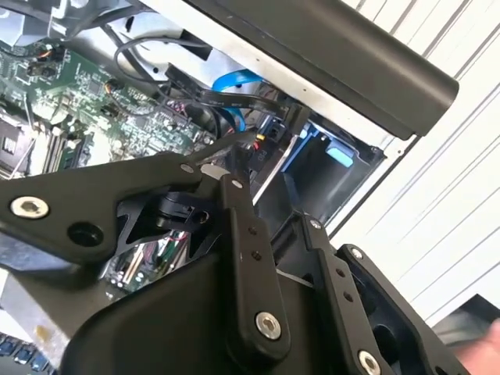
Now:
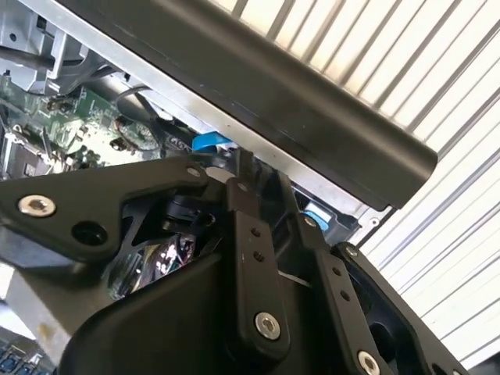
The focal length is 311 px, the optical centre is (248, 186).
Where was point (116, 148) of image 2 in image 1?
[107, 114]
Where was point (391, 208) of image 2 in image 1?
[415, 136]
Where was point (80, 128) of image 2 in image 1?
[65, 95]
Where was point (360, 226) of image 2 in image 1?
[385, 157]
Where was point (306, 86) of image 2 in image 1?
[337, 16]
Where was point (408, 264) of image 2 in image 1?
[398, 217]
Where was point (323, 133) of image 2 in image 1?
[353, 64]
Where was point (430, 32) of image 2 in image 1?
out of view
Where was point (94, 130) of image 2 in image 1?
[81, 96]
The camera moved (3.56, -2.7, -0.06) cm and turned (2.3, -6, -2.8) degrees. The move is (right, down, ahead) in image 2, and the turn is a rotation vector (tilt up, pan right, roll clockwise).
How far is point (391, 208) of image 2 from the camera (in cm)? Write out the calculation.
In image 1: (415, 136)
Lens distortion: small
Corrected for the turn = (415, 136) rotated by (-2.3, 6, 2.8) degrees = (461, 155)
Disparity in x = 461 - 391 = 70 px
Pixels from centre = 461 - 248 = 213 px
Depth = (focal length * move right - pixels from centre * move ahead) / disparity = (311 * 3.56 - 213 * (-0.06)) / 70 = (1107.16 - (-12.78)) / 70 = 1119.94 / 70 = 16.0 cm
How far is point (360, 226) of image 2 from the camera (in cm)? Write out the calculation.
In image 1: (385, 157)
Lens distortion: small
Corrected for the turn = (385, 157) rotated by (-2.3, 6, 2.8) degrees = (427, 176)
Disparity in x = 427 - 360 = 67 px
Pixels from centre = 427 - 248 = 179 px
Depth = (focal length * move right - pixels from centre * move ahead) / disparity = (311 * 3.56 - 179 * (-0.06)) / 67 = (1107.16 - (-10.74)) / 67 = 1117.9 / 67 = 16.7 cm
